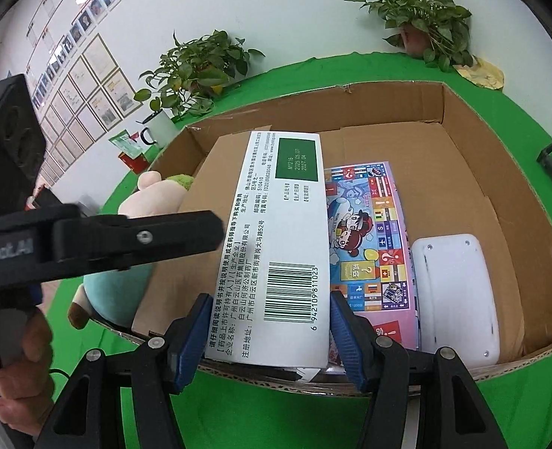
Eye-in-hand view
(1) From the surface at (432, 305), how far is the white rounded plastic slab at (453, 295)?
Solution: 1.6 cm
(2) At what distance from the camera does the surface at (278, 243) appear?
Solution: 12.1 cm
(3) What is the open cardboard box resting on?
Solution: A green surface
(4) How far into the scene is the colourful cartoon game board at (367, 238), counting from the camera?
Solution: 14.1 cm
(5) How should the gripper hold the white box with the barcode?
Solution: Grip it gently by its two opposite sides so the box isn't crushed.
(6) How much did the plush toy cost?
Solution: Can't tell from the photo
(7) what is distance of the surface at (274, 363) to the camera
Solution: 8.8 cm
